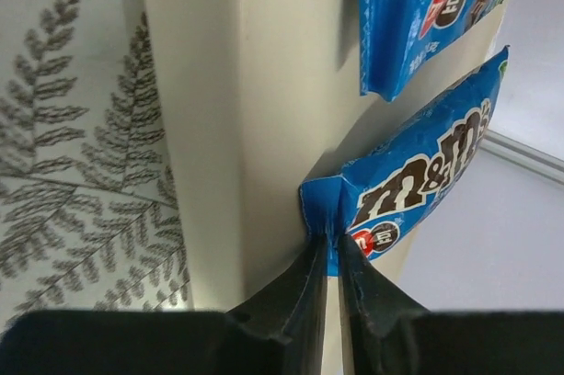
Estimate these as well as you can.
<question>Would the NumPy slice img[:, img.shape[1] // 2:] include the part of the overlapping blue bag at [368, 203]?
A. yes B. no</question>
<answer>A</answer>
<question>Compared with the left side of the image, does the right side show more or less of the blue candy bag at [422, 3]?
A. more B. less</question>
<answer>A</answer>
